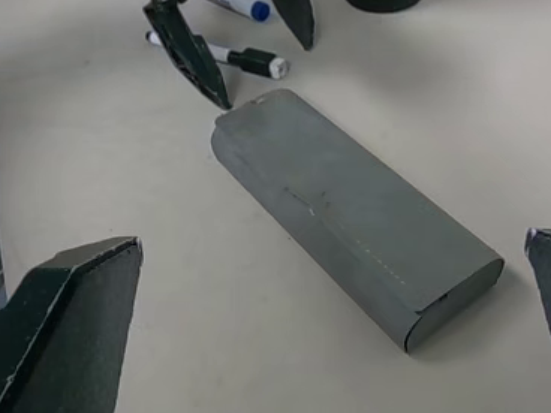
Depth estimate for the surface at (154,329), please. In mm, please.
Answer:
263 millimeters
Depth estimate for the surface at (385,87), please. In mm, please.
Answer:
346 millimeters
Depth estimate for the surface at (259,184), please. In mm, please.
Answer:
294 millimeters
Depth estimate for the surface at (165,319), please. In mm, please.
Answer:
266 millimeters
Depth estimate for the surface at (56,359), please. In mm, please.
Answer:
68 millimeters
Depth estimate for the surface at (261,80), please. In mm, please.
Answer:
363 millimeters
